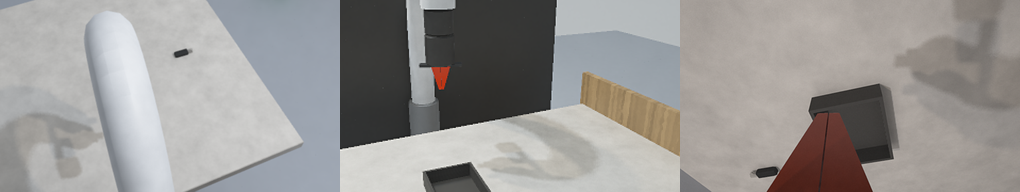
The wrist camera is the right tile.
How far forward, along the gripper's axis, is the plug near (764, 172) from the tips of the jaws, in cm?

15.2 cm

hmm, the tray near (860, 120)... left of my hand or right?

right

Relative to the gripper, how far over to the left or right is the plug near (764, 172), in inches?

left 6.0 in

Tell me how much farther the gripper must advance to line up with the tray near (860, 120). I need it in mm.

162 mm

